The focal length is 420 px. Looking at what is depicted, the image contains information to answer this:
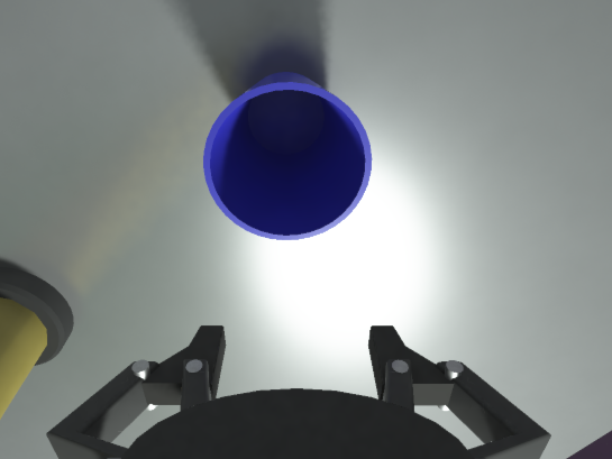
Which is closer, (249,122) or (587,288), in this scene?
(249,122)

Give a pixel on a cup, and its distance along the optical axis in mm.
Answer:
(288, 158), 269 mm

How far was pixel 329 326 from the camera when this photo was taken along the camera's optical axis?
35.7 centimetres

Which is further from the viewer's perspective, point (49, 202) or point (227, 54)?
point (49, 202)

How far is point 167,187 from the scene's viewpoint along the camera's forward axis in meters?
0.285

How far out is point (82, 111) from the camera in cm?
25.6

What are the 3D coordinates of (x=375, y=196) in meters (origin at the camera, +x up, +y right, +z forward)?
(0.023, 0.048, 0.297)

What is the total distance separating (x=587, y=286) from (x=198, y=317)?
1.044 feet

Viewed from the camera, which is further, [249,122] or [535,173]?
[535,173]

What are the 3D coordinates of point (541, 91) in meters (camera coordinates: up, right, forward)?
(0.085, 0.145, 0.266)

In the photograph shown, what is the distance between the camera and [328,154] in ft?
0.803

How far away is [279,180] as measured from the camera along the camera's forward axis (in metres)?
0.248

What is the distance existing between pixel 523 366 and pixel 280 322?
23.1 centimetres

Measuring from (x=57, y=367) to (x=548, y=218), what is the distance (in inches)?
16.62

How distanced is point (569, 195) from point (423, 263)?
4.35 inches

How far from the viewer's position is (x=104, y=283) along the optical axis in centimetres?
32.3

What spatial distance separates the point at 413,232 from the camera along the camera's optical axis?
1.030ft

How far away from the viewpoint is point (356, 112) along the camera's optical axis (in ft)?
0.874
